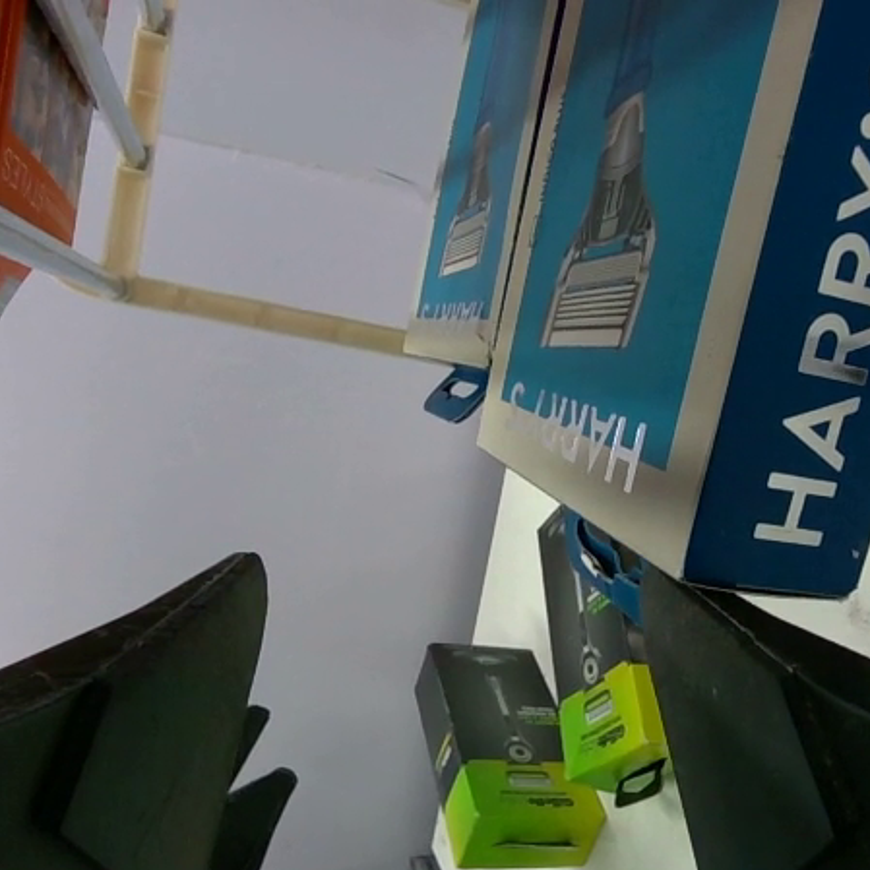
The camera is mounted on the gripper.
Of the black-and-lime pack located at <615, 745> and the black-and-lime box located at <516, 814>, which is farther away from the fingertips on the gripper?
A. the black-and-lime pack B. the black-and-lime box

B. the black-and-lime box

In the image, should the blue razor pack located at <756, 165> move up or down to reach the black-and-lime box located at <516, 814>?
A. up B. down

B. down

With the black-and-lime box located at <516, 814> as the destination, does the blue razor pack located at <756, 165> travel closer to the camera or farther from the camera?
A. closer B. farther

B. farther

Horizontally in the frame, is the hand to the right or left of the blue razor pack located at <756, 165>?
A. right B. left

B. left

